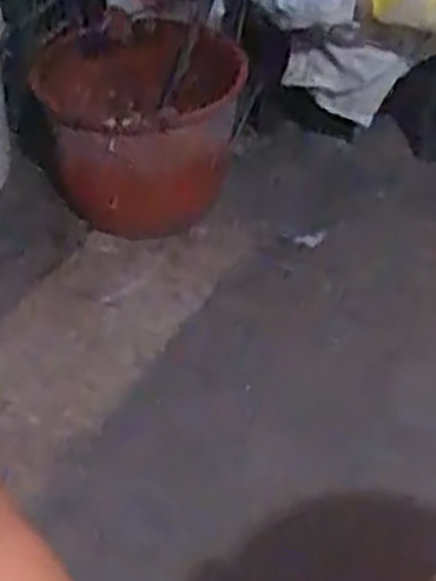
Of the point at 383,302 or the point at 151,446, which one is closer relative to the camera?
the point at 151,446

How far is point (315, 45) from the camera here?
4.850ft

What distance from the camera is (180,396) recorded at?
1.215 meters

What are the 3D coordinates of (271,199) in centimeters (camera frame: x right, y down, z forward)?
(8.8, -15.0, 153.4)

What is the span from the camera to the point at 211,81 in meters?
1.536

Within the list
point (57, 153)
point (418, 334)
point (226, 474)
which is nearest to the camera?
point (226, 474)

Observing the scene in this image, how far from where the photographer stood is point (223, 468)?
115.7 centimetres

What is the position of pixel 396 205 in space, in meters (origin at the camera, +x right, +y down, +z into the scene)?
(0.285, -0.134, 1.488)

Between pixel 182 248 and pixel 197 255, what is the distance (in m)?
0.031

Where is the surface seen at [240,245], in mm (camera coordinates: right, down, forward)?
(35, -69, 1438)

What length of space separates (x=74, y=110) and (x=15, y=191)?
183 mm

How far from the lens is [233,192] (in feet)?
4.997

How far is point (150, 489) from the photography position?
1.191 metres

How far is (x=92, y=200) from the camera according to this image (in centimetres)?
150.3

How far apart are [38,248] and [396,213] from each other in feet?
1.911

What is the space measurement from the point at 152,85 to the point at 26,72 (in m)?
0.210

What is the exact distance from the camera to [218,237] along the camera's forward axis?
144.2 centimetres

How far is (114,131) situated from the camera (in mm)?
1403

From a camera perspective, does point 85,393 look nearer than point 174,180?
Yes

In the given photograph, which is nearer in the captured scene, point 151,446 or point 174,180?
point 151,446

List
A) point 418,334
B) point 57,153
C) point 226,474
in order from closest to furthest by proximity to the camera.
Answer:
1. point 226,474
2. point 418,334
3. point 57,153

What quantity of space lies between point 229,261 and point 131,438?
1.177 feet

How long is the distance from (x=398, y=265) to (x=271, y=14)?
16.85 inches
